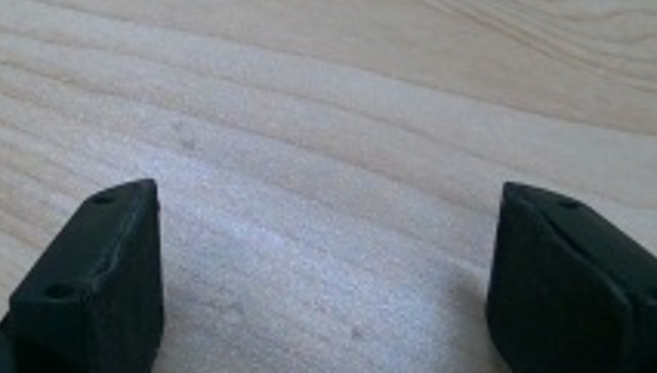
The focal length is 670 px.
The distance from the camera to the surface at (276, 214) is 11.6cm.
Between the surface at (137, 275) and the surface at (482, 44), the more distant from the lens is the surface at (482, 44).
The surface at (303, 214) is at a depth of 11.7cm.
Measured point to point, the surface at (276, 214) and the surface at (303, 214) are 0.5cm apart.
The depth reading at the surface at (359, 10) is 14.3cm.
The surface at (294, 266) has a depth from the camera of 11.1cm.
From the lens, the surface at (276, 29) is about 13.9cm away.
